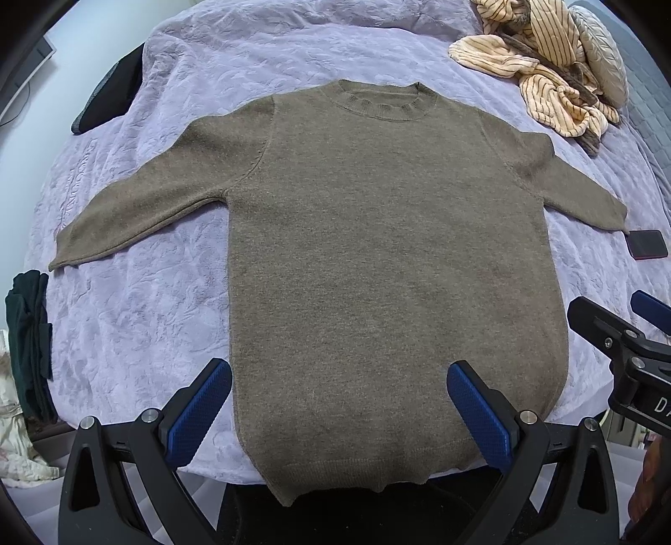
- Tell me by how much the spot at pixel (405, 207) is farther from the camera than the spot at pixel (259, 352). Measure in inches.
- around 1.4 inches
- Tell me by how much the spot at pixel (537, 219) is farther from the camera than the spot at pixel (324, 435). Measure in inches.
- around 2.4 inches
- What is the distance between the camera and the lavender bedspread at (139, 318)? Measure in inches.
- around 9.7 inches
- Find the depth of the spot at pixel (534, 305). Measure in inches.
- around 9.6 inches
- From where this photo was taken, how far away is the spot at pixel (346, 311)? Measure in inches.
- around 9.8 inches
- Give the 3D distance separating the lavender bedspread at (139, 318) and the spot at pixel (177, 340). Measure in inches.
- around 2.7 inches
